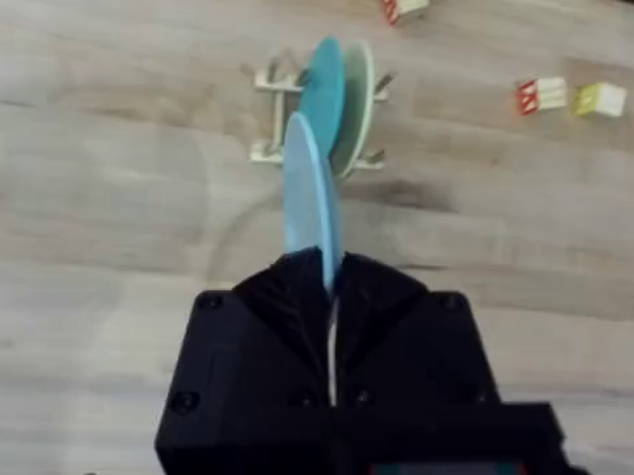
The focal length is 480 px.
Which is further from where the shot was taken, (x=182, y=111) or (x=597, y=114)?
(x=597, y=114)

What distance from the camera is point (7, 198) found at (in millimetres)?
429

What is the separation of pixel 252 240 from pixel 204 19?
0.21m

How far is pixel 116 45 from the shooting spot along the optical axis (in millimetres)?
440

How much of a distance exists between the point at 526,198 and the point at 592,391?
22.4cm

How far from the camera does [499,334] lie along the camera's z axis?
50.2 cm

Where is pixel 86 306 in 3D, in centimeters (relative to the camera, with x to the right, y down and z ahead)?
(-20.8, 6.3, 44.1)

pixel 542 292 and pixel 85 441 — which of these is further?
pixel 542 292

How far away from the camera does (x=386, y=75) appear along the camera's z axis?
1.556ft

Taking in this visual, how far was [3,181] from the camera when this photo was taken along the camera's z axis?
1.407 ft

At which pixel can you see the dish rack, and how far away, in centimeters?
(275,118), 45.4 centimeters

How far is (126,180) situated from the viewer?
44.4cm

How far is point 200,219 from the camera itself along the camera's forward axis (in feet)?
1.49

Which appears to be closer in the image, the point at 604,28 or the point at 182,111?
the point at 182,111

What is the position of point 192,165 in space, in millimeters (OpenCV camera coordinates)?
(-116, -67, 452)

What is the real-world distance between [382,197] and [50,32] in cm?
33.8

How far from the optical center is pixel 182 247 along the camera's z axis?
17.80 inches

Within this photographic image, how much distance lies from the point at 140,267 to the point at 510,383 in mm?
390
